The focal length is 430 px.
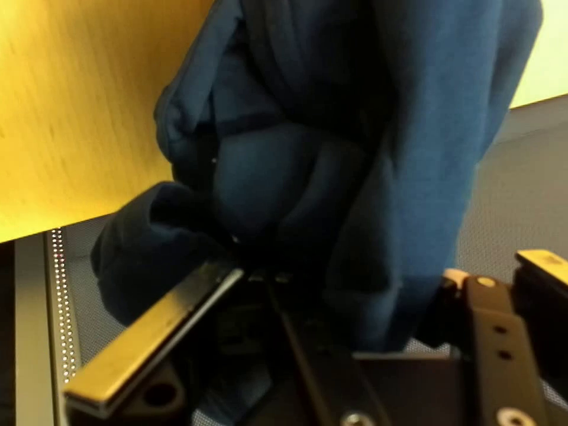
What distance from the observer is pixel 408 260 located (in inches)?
4.63

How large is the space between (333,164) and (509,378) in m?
0.067

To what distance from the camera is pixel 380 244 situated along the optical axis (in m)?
0.112

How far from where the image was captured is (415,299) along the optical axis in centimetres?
12.4

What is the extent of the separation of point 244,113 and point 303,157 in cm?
2.4

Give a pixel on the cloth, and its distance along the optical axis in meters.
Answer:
(433,136), 0.105 meters

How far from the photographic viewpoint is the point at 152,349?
0.091 meters

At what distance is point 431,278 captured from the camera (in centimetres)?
12.2

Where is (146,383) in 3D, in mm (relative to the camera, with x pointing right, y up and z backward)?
(-28, -34, -85)

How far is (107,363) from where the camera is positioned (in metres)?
0.086

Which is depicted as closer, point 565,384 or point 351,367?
point 351,367

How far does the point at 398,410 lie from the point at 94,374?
0.059m

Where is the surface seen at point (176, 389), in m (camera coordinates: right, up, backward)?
(-0.022, -0.035, -0.086)

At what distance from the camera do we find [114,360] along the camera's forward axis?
87 millimetres

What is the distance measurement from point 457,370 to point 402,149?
0.165ft

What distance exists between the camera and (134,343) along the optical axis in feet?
0.302

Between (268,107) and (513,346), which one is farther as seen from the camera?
(268,107)
